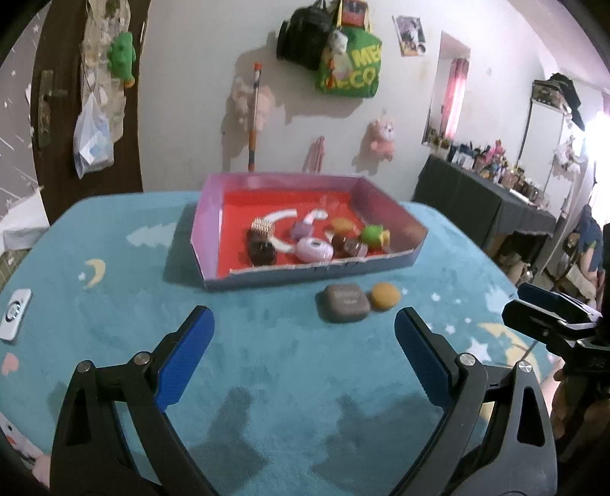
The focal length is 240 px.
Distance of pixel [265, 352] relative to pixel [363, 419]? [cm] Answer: 11.2
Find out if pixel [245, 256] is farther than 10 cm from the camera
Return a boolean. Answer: True
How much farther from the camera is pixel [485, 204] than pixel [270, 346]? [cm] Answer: 72.8
